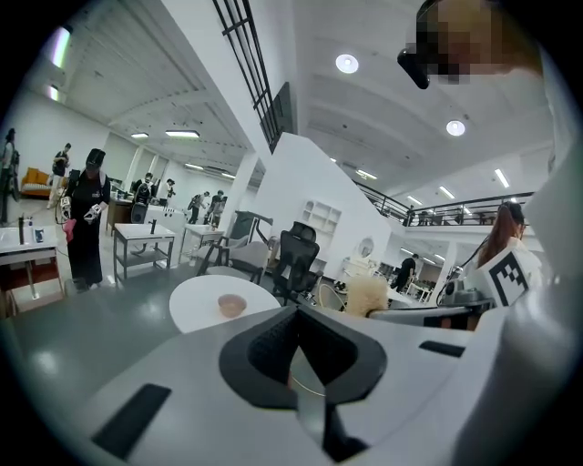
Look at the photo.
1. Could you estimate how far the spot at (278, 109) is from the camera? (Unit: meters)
4.49m
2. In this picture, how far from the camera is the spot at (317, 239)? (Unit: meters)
3.43m
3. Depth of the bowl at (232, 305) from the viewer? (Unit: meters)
0.51m
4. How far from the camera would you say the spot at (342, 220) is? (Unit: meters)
3.47m
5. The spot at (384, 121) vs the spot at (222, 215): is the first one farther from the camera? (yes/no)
Yes
